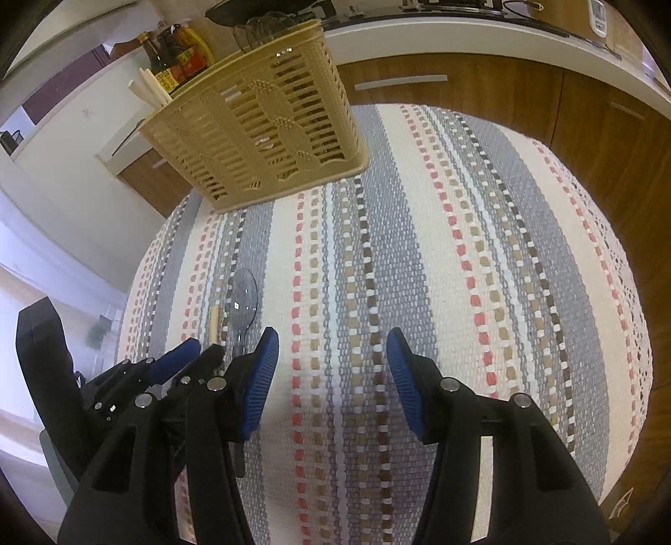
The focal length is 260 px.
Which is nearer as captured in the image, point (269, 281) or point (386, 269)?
point (386, 269)

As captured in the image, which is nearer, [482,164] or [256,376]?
[256,376]

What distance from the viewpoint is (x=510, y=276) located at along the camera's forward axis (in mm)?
145

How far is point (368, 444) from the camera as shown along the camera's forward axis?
130mm

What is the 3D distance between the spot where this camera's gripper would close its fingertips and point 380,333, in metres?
0.042

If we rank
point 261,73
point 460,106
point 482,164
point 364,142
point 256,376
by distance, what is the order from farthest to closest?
point 460,106
point 364,142
point 482,164
point 261,73
point 256,376

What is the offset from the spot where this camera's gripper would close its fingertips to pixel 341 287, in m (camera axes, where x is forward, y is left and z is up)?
(0.055, -0.004, 0.026)

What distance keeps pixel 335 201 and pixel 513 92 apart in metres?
0.373

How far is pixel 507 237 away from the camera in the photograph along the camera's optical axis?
156 millimetres

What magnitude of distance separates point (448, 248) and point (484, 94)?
0.331 m

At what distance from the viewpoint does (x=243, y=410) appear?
67 millimetres

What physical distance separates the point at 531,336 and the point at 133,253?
78.9 cm

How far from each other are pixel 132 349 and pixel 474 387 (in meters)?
0.347

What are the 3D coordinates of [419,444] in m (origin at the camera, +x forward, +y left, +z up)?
(0.120, -0.050, -0.100)

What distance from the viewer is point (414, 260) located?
175 millimetres

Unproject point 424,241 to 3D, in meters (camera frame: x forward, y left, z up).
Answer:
(0.178, -0.065, 0.023)

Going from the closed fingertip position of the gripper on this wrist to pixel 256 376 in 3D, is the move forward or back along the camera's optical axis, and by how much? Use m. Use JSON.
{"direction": "back", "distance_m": 0.047}

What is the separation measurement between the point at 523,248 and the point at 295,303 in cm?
17.5

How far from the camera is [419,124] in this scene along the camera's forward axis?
0.235 m

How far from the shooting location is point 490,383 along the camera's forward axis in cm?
12.2

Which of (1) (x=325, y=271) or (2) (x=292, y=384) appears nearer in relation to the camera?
(2) (x=292, y=384)

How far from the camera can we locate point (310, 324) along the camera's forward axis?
179 mm

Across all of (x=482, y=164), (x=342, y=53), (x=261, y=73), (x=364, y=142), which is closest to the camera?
(x=261, y=73)

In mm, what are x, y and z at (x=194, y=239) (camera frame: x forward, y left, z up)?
(275, 167, 40)

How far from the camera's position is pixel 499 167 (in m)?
0.182

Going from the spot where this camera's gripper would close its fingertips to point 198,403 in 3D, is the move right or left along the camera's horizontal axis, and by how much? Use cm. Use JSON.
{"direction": "left", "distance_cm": 4.2}

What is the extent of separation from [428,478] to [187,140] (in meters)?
0.311
